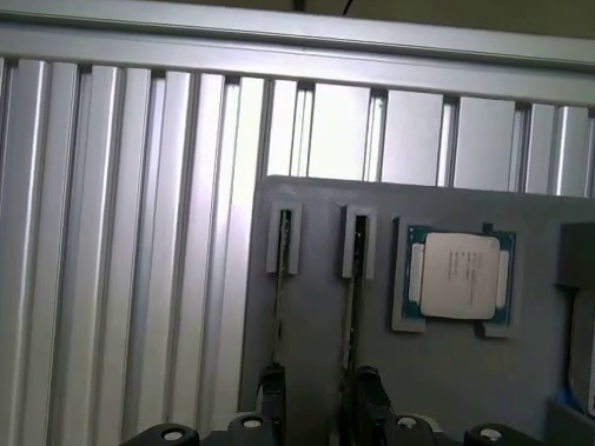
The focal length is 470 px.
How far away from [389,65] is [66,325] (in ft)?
0.739

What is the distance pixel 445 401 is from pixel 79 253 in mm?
210

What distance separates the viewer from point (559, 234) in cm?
24.7

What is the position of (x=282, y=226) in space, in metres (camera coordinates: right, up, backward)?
(-0.007, -0.002, -0.221)

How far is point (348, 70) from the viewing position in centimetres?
25.6

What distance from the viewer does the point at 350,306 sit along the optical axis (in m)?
0.228

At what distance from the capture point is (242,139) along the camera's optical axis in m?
0.252

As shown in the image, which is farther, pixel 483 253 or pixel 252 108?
pixel 252 108

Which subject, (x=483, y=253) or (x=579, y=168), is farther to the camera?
(x=579, y=168)

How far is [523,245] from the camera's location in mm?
237

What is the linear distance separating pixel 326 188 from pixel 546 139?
0.123 metres

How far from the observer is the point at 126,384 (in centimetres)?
24.3

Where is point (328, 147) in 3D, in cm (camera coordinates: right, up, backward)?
(1.6, 4.0, -25.3)

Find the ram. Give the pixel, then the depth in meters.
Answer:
[351, 314], 0.227 meters

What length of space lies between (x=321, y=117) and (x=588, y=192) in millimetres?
152

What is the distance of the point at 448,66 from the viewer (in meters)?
0.260

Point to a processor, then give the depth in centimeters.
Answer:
[455, 274], 23.1 centimeters

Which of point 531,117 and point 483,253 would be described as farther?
point 531,117

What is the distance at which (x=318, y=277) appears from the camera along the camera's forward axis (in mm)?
243
